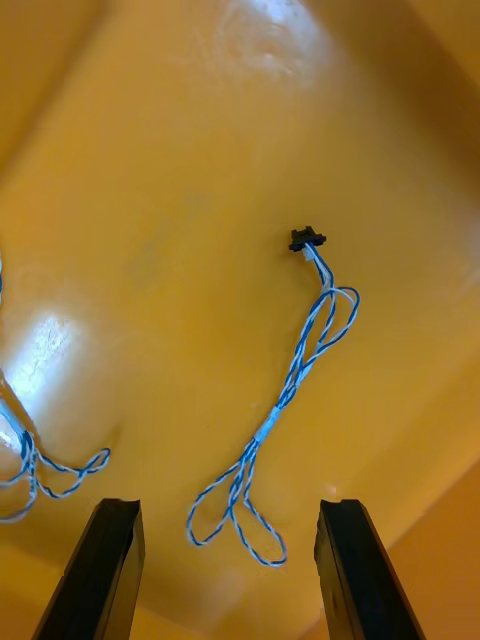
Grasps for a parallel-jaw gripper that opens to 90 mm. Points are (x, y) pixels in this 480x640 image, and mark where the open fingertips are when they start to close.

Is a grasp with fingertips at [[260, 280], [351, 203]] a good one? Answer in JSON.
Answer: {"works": true}

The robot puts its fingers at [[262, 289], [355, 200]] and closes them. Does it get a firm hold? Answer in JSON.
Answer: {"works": true}

